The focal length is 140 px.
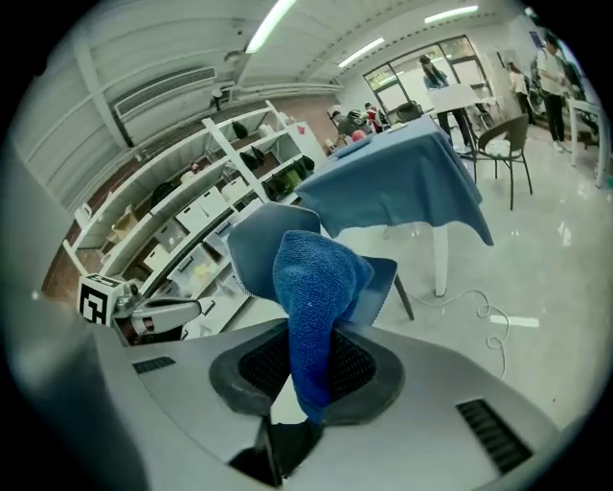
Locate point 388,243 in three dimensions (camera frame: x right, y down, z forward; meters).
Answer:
(0.650, -0.015, 1.104)

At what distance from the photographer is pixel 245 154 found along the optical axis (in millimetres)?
1419

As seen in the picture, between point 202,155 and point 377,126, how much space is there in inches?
153.62

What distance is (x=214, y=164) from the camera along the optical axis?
123.5cm

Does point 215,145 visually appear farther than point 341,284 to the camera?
Yes

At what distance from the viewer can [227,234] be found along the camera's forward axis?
4.361 ft

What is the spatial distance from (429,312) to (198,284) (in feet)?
5.644

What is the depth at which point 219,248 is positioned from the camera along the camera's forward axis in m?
1.328

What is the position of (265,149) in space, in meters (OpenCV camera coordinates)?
(-0.693, -1.528, 2.015)

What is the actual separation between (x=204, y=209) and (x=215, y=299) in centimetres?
88.0

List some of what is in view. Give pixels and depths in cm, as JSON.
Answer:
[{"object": "cloth", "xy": [311, 292], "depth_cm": 8.7}, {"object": "chair", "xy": [254, 243], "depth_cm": 58.4}]

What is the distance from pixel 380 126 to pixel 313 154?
245.7 cm

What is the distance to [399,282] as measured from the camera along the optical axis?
0.518 meters

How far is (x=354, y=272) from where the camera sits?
10.1cm

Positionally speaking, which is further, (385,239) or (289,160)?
(289,160)

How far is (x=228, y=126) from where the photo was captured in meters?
1.322

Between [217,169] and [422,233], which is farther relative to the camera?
[217,169]

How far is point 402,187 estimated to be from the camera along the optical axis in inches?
15.26
